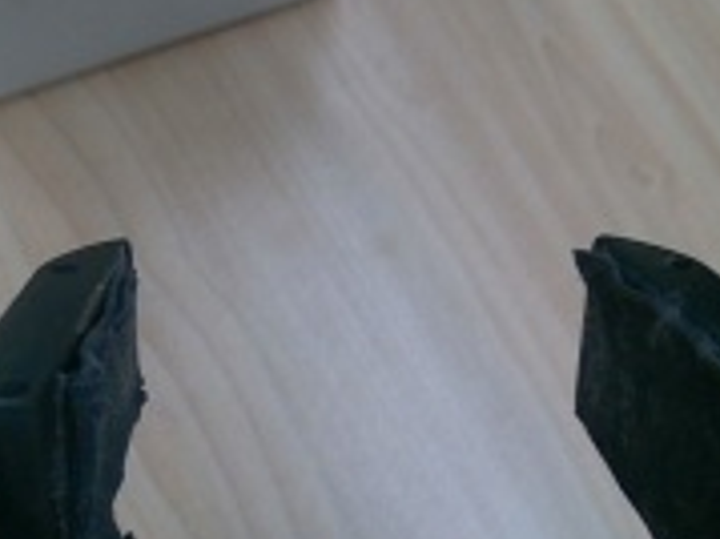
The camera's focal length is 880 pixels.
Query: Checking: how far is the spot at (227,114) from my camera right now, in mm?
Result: 283 mm
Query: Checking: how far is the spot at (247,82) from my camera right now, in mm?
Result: 288 mm
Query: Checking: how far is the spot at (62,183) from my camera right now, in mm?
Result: 258 mm
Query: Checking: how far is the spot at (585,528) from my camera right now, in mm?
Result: 278 mm
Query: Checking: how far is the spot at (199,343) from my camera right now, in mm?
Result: 256 mm
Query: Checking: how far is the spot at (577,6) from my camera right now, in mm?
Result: 344 mm
